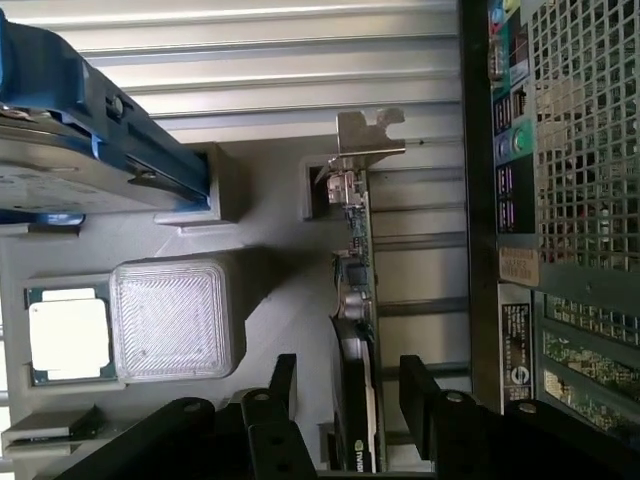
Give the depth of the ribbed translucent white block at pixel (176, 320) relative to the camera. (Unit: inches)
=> 3.5 in.
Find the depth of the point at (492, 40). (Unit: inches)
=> 8.2 in.
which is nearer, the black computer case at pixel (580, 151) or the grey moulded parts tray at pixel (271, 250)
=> The black computer case.
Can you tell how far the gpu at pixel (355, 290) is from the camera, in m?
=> 0.159 m.
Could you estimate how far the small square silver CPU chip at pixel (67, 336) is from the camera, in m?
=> 0.212 m.
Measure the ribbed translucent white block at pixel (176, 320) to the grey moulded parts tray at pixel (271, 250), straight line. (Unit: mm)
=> 143 mm.
